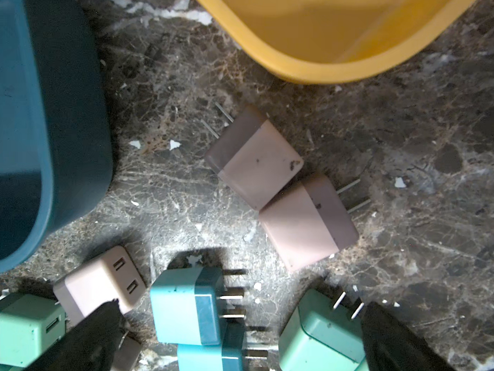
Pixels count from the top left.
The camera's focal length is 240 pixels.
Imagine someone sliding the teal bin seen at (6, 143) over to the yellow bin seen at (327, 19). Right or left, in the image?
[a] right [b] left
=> [a]
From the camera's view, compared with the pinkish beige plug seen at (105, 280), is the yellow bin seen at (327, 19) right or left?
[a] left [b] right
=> [b]
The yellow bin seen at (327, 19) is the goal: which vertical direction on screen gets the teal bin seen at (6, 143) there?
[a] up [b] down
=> [a]
